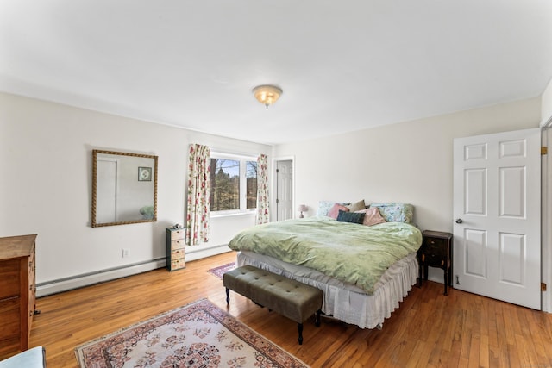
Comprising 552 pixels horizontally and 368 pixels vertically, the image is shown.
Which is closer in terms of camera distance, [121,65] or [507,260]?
[121,65]

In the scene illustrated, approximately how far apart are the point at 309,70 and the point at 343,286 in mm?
2029

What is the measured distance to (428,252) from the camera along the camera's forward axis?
3.07 meters

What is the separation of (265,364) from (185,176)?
327cm

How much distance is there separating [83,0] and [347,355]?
3.05 metres

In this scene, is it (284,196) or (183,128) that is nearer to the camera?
(183,128)

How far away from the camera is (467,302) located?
2768 mm

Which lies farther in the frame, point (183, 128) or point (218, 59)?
point (183, 128)

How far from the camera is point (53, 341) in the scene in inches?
80.9

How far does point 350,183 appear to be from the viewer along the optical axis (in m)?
4.38

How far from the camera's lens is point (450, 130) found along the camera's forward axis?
10.7ft

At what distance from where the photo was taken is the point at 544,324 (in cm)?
229

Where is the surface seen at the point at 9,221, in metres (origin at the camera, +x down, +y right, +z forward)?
(0.43, -3.05, 2.64)

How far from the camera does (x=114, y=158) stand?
11.0ft

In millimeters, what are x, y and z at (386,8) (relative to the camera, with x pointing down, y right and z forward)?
(-1042, 656, 1366)

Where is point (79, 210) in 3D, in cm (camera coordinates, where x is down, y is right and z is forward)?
(36, -264, 310)

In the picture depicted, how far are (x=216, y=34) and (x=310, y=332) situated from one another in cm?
264

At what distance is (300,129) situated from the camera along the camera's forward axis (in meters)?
4.26

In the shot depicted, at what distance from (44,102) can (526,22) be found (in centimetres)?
467

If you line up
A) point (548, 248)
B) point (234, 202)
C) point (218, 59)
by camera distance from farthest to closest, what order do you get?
point (234, 202)
point (548, 248)
point (218, 59)

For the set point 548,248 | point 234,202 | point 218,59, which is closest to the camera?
point 218,59

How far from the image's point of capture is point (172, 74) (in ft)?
7.23

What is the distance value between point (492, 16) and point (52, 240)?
4.75 metres
